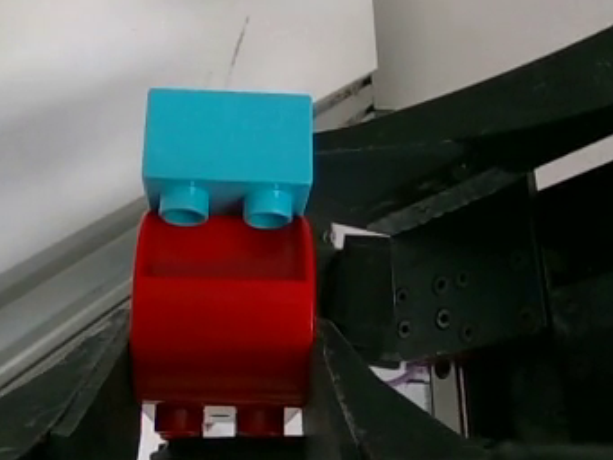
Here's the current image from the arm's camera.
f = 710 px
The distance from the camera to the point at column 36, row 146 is thirty-six centimetres.
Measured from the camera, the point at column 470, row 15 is sixty-nine centimetres away.
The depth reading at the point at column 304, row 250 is fourteen centimetres.
